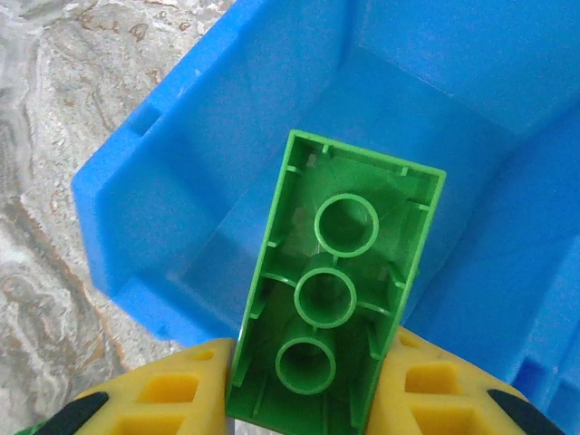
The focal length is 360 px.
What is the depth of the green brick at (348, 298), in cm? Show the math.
Real span: about 3.0 cm
Endpoints: (254, 272), (403, 313)
Apparent span = sqrt((403 - 254)^2 + (313 - 272)^2) = 155 px
Depth = focal length * real span / apparent span = 360 * 3.0 / 155 = 7.0 cm
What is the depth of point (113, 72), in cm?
25.7
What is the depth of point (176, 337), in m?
0.156
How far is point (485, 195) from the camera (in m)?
0.217
